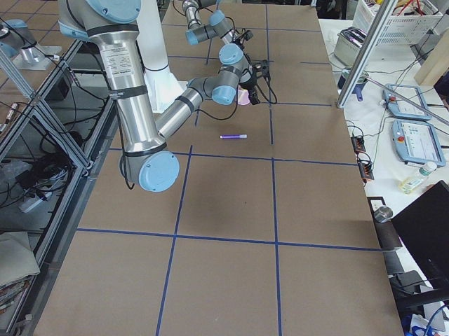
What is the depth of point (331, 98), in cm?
149.0
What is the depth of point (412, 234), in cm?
91.4
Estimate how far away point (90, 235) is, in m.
1.025
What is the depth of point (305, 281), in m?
0.931
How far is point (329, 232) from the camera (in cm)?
103.5
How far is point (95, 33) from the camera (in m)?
0.566
